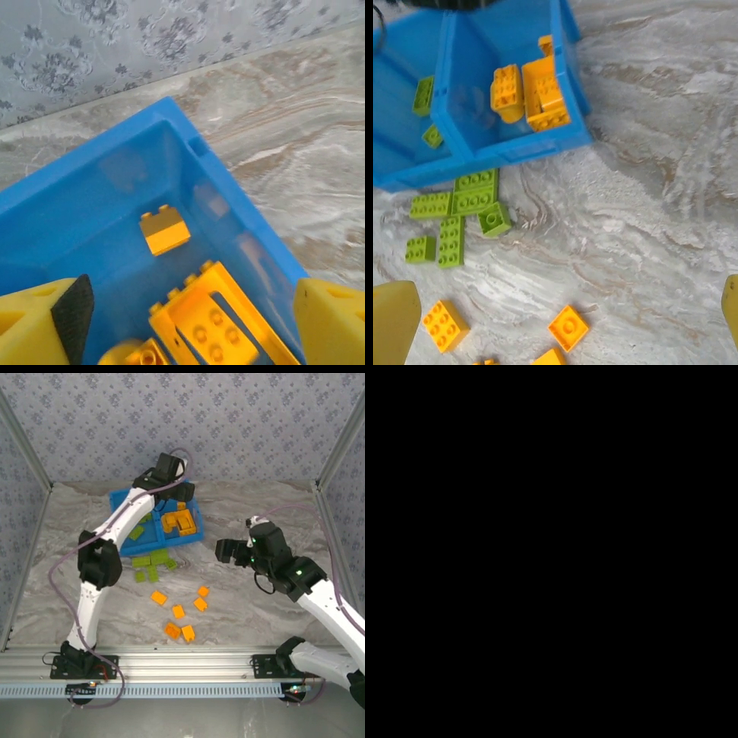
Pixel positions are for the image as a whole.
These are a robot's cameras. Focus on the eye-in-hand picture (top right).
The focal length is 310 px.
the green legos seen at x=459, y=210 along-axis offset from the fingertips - 286 millimetres
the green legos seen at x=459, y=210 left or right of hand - left
